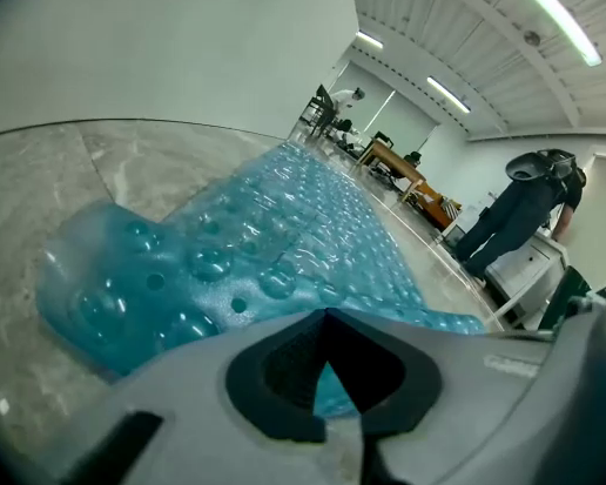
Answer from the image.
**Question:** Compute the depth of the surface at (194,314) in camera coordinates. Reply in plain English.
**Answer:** The image puts the surface at (194,314) at a depth of 10.6 centimetres.

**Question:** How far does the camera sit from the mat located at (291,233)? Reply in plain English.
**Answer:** The camera sees the mat located at (291,233) at a depth of 23.3 centimetres.

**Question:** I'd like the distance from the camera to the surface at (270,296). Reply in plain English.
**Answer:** The surface at (270,296) is at a depth of 14.9 centimetres.

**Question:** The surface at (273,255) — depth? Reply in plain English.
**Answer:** The scene depth at the surface at (273,255) is 18.6 centimetres.

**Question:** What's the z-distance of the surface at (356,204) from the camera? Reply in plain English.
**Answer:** The distance between the lens and the surface at (356,204) is 51.9 centimetres.

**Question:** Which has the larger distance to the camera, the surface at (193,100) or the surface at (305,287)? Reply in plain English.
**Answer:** Of the surface at (193,100) and the surface at (305,287), the one farther from the camera is the surface at (193,100).

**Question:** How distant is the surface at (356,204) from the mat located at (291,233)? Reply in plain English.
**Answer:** A straight line from the mat located at (291,233) to the surface at (356,204) would be 35.2 centimetres long.

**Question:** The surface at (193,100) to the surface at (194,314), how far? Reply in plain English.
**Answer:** The distance of the surface at (193,100) from the surface at (194,314) is about 39.1 centimetres.

